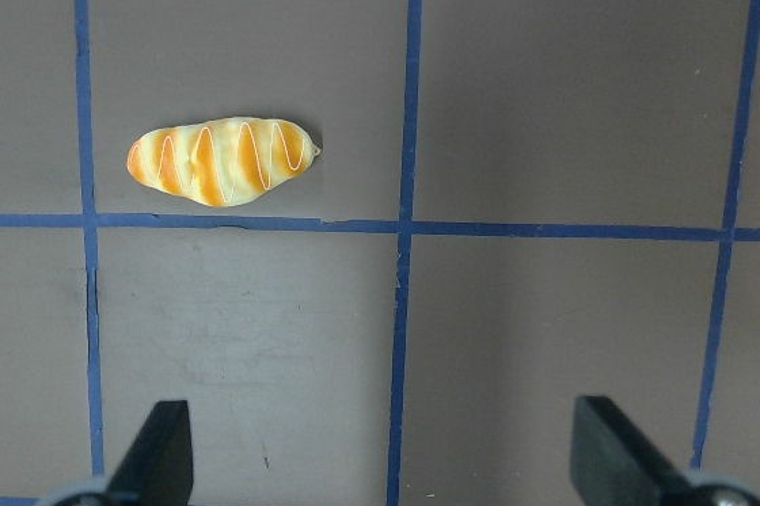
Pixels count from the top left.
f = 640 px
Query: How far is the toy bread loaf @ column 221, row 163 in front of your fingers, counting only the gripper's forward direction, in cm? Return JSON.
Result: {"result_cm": 29.2}
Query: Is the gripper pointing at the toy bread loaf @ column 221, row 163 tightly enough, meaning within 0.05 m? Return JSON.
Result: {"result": false}
